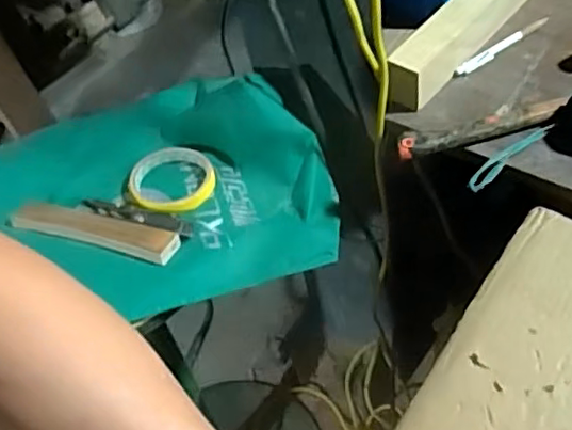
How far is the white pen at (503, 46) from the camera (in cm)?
75.7
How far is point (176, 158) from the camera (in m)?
0.725
